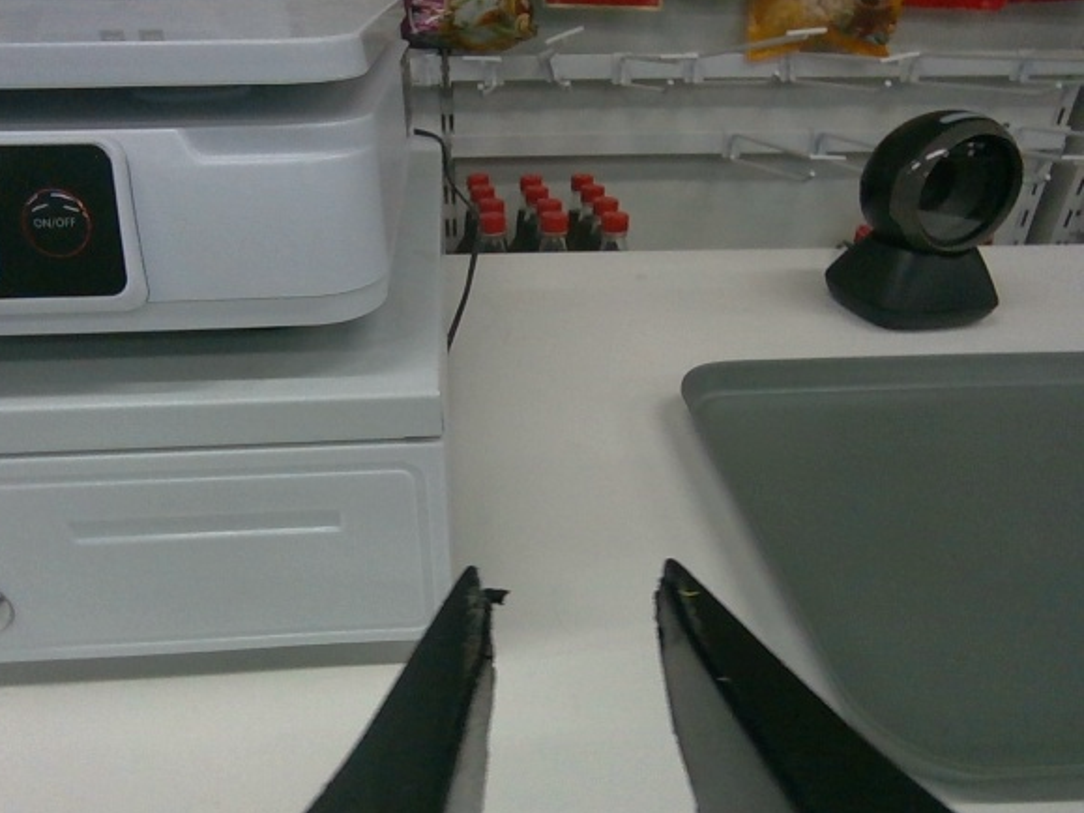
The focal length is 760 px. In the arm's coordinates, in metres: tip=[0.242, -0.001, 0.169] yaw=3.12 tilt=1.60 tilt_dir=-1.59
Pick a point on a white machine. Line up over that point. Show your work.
White machine: pixel (124, 156)
Going straight down, the gripper lands: below the picture
Error right in the picture ~ -0.101 m
Error up in the picture ~ 0.119 m
Picture right, in the arm's axes = (cos(yaw), sin(yaw)) = (cos(3.12), sin(3.12)) = (-1.000, 0.022)
Picture up, in the arm's axes = (-sin(yaw), cos(yaw)) = (-0.022, -1.000)
Move = error right * picture right + error up * picture up = -0.101 * (-1.000, 0.022) + 0.119 * (-0.022, -1.000) = (0.098, -0.121) m
Target = tip + move = (0.242, -0.001) + (0.098, -0.121) = (0.340, -0.122) m
Length of the move = sqrt(0.098**2 + (-0.121)**2) = 0.156 m
Lined up before the move (within 0.02 m)? 0.156 >= 0.02, so no
